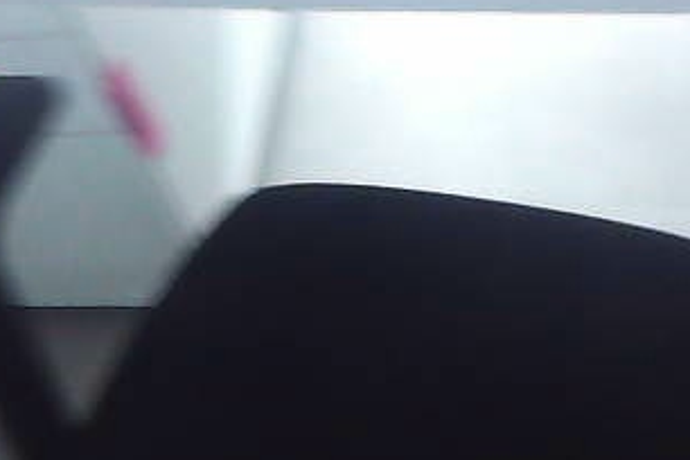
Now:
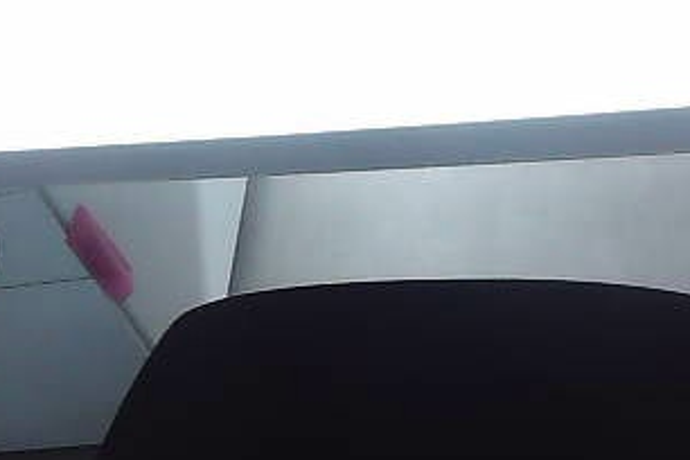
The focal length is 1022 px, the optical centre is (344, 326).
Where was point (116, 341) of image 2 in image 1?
[146, 203]
